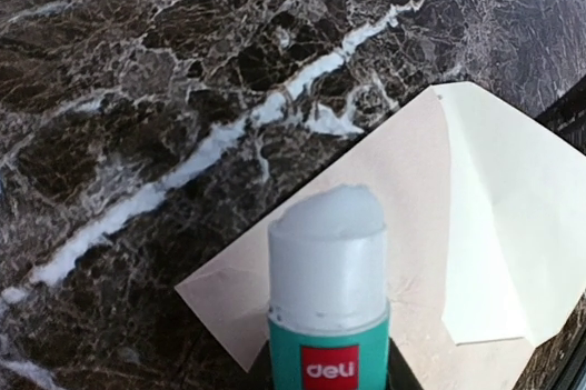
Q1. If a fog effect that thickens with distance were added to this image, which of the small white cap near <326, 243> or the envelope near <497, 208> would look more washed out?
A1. the envelope

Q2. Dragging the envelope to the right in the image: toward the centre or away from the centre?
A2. away from the centre

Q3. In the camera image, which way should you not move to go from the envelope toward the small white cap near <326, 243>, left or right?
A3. right

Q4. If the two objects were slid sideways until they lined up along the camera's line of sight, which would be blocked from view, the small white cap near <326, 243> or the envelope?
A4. the envelope

